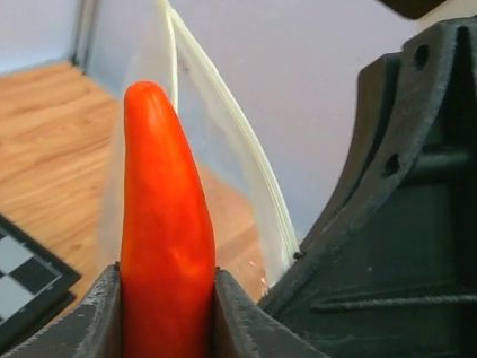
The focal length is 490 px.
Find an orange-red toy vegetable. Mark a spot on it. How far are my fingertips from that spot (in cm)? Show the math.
Where the fingertips would meet: at (171, 278), depth: about 14.9 cm
Orange-red toy vegetable: at (167, 206), depth: about 11.4 cm
Ahead = object depth - fingertip depth = 11.4 - 14.9 = -3.5 cm
Right of the fingertips: about -0.1 cm
Down from the fingertips: about -2.1 cm
Total distance = sqrt(ahead^2 + right^2 + down^2) = sqrt((-3.5)^2 + (-0.1)^2 + (-2.1)^2) = 4.1 cm
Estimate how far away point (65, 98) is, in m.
0.763
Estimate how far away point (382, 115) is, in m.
0.154
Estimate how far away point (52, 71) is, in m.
0.809
